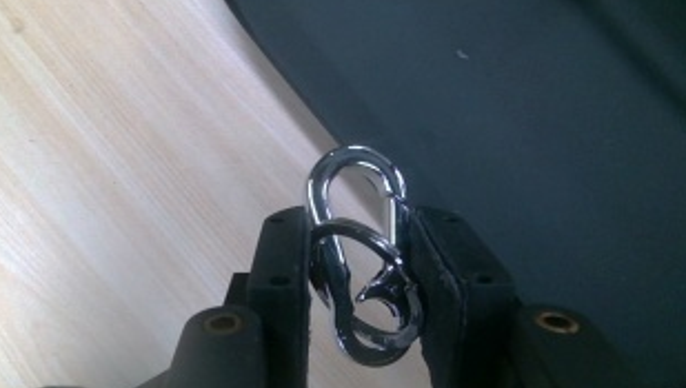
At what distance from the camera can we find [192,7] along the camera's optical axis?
0.193 meters

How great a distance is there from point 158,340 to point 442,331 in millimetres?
150

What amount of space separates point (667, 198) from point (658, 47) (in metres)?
0.057

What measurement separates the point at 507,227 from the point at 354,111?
0.245 ft

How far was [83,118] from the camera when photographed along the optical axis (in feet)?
0.637

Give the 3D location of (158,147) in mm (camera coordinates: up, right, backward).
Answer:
(19, -75, -193)

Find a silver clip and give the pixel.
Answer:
(358,258)

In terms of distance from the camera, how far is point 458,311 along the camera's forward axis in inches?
3.02

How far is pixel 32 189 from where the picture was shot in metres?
0.194

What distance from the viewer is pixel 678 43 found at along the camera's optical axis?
0.619 feet

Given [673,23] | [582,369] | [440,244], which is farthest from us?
[673,23]

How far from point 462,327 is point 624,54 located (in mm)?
160

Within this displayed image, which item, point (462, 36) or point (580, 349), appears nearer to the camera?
point (580, 349)

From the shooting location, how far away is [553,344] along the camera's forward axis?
0.066 meters

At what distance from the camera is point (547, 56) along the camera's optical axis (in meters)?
0.190

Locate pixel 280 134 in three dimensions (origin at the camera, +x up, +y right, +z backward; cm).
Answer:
(2.4, -2.5, -19.3)

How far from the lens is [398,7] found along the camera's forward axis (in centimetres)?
19.1

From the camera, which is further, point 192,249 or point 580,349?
point 192,249
